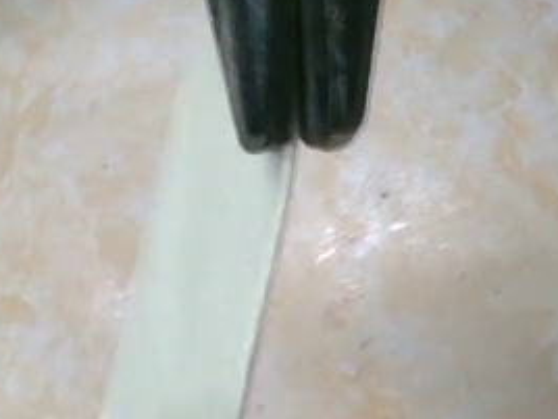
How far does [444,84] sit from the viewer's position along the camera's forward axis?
0.367 m

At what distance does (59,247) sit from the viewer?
0.390 meters

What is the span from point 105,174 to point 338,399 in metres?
0.150

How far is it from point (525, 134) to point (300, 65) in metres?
0.265

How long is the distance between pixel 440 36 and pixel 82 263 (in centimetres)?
17.4

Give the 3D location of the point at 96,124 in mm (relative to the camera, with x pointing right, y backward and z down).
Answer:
(-83, -413, -38)

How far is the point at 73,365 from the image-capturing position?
0.362m

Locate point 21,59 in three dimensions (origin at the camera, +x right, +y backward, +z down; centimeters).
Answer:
(-12.6, -44.5, -7.2)

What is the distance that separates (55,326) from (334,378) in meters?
0.124

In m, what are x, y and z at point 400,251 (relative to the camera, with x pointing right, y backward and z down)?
(0.045, -0.342, 0.016)

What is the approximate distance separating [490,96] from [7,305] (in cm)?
21.7

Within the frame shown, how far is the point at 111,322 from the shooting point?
0.365 meters

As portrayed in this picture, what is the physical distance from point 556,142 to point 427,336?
3.39 inches

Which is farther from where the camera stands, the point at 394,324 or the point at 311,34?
the point at 394,324

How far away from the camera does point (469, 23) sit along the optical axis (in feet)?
1.233

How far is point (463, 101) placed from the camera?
14.22 inches

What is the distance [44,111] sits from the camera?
1.395 ft

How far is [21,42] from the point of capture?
45.0cm

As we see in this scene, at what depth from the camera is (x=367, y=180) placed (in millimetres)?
358
